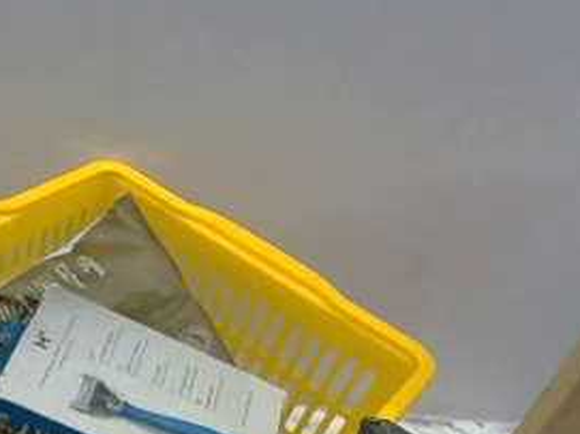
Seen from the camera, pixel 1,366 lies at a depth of 0.526 m.
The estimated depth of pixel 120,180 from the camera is 0.688 m.
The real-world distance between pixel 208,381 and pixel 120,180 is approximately 0.197 m.
